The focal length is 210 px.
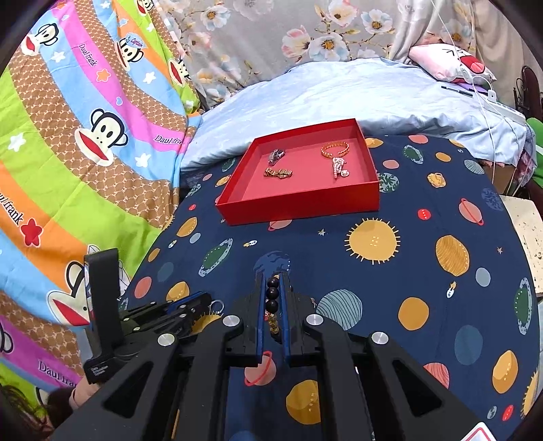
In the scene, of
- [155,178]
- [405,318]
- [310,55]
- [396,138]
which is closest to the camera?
[405,318]

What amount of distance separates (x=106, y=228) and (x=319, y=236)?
18.84 inches

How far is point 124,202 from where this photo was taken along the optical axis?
0.461 metres

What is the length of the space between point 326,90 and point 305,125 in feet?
1.114

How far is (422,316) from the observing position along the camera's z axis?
158 mm

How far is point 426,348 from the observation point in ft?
0.442

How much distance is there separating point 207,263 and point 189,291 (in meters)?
0.052

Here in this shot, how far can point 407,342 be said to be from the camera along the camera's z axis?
14.9 cm

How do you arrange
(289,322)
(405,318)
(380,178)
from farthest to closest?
(380,178), (405,318), (289,322)

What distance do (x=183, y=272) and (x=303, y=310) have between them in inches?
11.29

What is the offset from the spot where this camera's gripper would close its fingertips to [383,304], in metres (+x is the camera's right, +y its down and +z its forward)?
(0.113, 0.042, 0.056)

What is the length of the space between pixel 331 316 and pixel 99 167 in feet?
2.213

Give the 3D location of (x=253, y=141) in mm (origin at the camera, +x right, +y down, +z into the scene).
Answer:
(-45, -203, 461)

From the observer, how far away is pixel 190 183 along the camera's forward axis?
0.662 m

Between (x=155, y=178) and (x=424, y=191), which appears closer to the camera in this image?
(x=424, y=191)

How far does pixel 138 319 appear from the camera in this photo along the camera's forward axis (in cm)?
18.2

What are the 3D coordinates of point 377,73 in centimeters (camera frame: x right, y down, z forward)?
(48.4, -71.6, 68.6)

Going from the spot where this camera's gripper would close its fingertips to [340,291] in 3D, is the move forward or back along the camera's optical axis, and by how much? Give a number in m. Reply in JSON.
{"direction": "forward", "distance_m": 0.085}

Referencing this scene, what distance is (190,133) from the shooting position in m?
0.713

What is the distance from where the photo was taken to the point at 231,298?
0.842ft

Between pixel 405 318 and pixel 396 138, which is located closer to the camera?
pixel 405 318

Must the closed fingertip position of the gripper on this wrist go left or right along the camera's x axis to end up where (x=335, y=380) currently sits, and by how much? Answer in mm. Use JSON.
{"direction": "right", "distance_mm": 17}

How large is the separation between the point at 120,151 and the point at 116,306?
59.8 centimetres

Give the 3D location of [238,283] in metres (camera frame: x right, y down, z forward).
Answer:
(-0.045, 0.072, 0.269)

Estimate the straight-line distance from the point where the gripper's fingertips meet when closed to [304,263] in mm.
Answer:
132

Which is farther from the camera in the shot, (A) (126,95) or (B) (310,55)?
(B) (310,55)

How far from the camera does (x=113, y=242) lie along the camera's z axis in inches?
15.56
